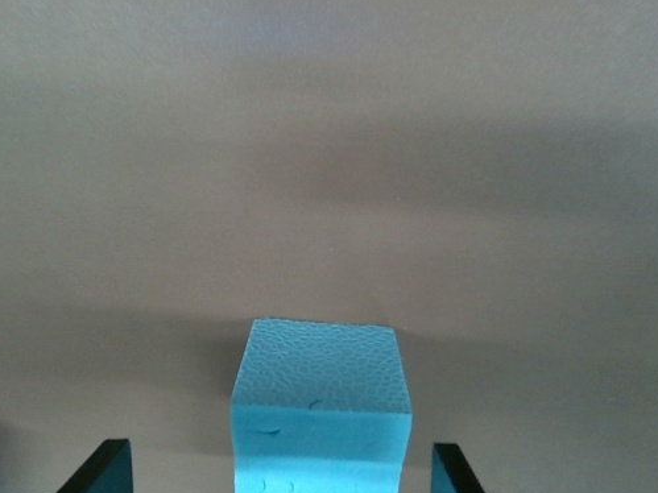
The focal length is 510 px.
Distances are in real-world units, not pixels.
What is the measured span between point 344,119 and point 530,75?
6.7cm

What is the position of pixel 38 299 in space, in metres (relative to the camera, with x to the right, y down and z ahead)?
(-0.123, 0.023, 0.211)

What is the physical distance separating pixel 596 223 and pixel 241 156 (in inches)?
5.51

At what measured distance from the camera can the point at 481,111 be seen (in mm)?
187

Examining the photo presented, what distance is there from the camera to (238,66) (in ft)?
0.59

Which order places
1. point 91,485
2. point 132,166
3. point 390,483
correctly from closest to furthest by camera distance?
1. point 91,485
2. point 390,483
3. point 132,166

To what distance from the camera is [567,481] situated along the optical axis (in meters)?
0.25

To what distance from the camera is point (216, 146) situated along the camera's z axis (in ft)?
0.62

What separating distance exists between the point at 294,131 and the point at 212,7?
49mm

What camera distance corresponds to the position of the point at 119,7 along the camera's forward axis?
17.4 cm

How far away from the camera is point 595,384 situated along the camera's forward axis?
22.6cm

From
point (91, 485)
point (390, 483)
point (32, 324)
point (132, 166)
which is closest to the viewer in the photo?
point (91, 485)

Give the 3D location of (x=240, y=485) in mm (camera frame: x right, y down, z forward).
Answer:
(-31, 83, 172)

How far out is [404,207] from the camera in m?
0.20

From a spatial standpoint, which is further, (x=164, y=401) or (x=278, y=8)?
(x=164, y=401)

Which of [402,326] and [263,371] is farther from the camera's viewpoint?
[402,326]

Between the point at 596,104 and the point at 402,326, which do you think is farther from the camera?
the point at 402,326

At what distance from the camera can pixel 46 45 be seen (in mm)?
178

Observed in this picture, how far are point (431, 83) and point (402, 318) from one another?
9.4 centimetres

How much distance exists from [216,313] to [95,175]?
72 millimetres

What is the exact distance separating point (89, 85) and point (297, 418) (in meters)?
0.14

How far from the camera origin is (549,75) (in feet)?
0.60

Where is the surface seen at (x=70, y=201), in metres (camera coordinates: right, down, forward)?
(-0.101, -0.018, 0.197)
